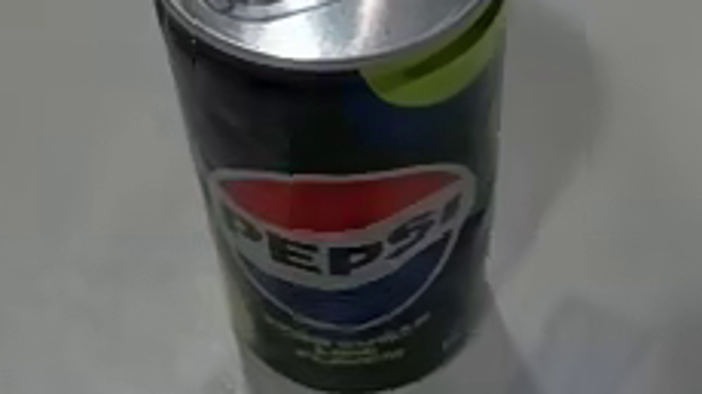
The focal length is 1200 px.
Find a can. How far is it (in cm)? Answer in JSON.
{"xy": [334, 35], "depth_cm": 16.0}
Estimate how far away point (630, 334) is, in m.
0.239
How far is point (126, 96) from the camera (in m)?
0.285
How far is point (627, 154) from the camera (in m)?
0.268
